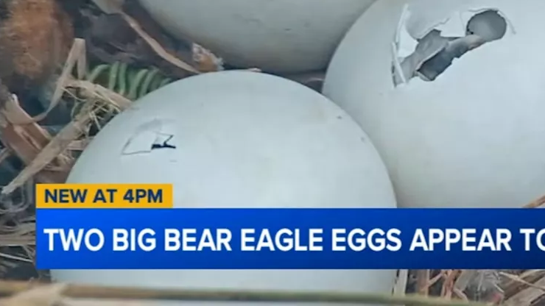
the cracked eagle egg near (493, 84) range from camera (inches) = 11.1
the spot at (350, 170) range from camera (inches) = 11.0
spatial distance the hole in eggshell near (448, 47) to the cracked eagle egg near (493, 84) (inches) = 0.4
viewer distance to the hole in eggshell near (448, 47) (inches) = 11.2
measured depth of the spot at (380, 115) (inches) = 11.3
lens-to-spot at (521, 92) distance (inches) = 11.1
